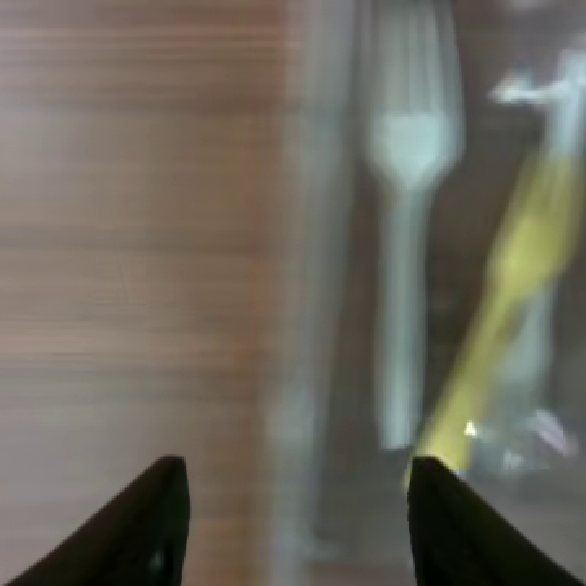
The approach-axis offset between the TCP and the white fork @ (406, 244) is 131 mm.
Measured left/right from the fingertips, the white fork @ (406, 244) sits 42 mm right.
